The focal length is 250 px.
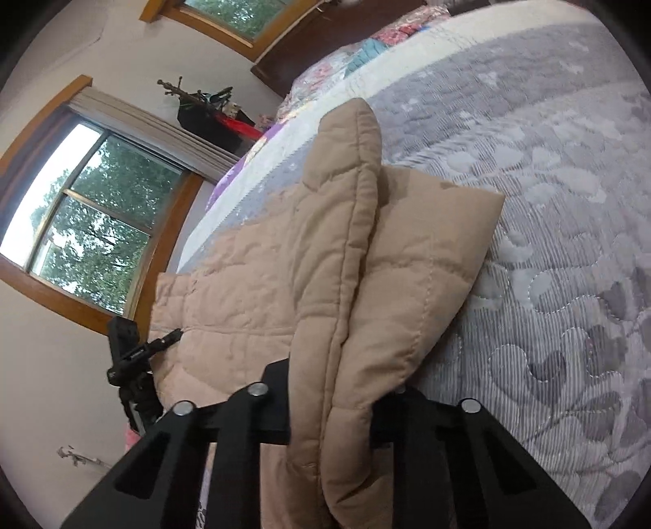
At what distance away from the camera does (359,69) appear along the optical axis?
33.3 centimetres

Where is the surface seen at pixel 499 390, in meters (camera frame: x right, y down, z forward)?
(0.075, 0.049, 0.082)

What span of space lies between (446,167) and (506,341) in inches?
4.53

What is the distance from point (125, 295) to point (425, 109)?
6.222 feet

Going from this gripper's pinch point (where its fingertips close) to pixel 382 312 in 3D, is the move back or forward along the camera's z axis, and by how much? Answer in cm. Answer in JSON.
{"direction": "back", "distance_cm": 3.9}

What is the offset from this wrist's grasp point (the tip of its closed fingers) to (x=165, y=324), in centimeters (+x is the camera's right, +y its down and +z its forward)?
(-26.9, 4.1, 22.2)

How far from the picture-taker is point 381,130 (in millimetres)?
209

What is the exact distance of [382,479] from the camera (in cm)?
9.1

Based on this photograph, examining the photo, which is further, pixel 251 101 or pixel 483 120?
pixel 251 101

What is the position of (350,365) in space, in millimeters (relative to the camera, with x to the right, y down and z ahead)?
(8, 30, 83)

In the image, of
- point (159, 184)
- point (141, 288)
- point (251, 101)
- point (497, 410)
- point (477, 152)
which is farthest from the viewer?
point (251, 101)

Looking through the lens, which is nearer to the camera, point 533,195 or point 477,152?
point 533,195

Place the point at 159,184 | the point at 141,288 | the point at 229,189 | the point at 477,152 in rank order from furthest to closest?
the point at 159,184
the point at 141,288
the point at 229,189
the point at 477,152

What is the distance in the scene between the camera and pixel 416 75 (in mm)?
199

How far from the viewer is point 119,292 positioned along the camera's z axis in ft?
4.25

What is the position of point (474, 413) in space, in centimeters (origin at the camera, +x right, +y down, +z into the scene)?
(4.9, 4.5, 6.3)

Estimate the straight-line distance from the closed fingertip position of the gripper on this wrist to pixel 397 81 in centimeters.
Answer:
29.7

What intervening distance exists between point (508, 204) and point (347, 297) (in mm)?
101

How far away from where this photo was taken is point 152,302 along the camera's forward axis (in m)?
1.43

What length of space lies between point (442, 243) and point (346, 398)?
0.07 m

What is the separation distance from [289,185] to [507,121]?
0.26m

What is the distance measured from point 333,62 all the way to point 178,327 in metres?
2.13

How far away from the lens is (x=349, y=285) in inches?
3.79

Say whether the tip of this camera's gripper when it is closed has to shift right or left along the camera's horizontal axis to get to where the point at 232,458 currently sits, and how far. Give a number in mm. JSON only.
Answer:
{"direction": "left", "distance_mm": 25}

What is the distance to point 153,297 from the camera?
1437 mm

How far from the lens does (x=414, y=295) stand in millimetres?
87
